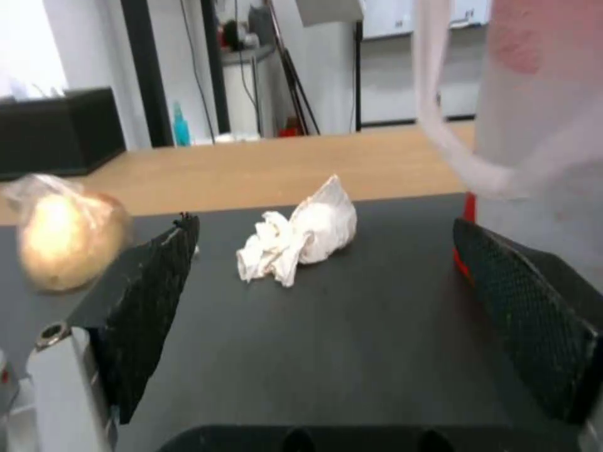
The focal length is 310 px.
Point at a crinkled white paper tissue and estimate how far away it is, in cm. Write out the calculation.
Pixel: (321, 226)
Edge pixels: (239, 270), (353, 208)
Apparent size = √((353 − 239)² + (270 − 208)²) = 130 px
True size ≈ 11.4 cm
Distance from the camera = focal length × true size / apparent size = 310 × 11.4 / 130 = 27.2 cm
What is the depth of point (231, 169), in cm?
48.5
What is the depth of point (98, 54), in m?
0.681
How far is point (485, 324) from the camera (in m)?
0.209
